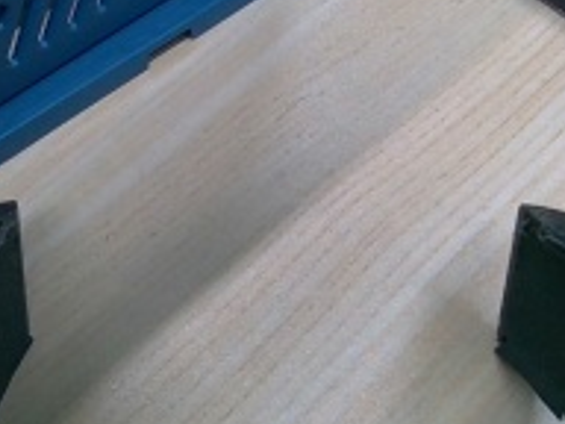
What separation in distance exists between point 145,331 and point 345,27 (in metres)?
0.08

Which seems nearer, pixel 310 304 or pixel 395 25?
pixel 310 304

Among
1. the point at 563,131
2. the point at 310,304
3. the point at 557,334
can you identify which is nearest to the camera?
the point at 557,334

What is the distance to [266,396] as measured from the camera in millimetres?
97

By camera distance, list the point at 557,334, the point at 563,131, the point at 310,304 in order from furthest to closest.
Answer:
the point at 563,131 > the point at 310,304 > the point at 557,334

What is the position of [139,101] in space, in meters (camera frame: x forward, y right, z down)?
(0.121, -0.028, -0.021)

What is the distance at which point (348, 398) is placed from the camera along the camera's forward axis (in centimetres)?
9.8

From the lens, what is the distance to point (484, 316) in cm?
10.7

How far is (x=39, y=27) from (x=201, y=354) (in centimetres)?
6.2

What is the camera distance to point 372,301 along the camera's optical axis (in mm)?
106

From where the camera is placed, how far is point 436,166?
0.394 ft

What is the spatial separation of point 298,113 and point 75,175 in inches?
1.72

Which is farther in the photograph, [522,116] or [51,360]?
[522,116]

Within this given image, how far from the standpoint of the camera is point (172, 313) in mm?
102

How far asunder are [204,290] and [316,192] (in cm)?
2.7

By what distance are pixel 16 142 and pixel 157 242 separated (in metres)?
0.03

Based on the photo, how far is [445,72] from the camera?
0.431ft

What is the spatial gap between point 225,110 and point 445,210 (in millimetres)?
44

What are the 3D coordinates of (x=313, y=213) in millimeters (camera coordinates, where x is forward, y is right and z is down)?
(113, 5, 0)

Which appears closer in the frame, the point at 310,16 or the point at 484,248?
the point at 484,248

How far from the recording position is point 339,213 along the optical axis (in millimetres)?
113

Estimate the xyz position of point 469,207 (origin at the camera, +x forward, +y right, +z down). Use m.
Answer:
(0.117, 0.032, -0.001)

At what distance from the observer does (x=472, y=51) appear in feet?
0.44
